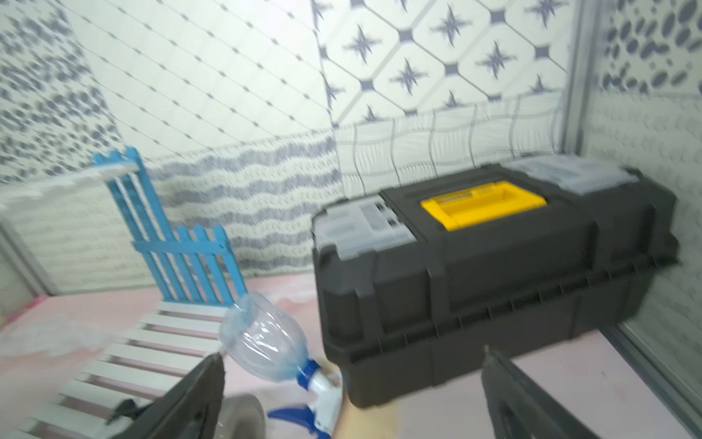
Q: Checking: how far is the surface at (377, 297) from my camera right now?
A: 258 millimeters
Q: Does the surface at (670, 387) sit beyond the 200 millimeters mark from the camera? (yes/no)
A: Yes
Q: Guess how far the surface at (496, 404) is from the lens.
A: 90 millimeters
Q: Measure how far the surface at (670, 387) and the surface at (377, 297) are from each other.
A: 346 millimeters
Q: Find the depth of the surface at (356, 106).
A: 469 millimeters
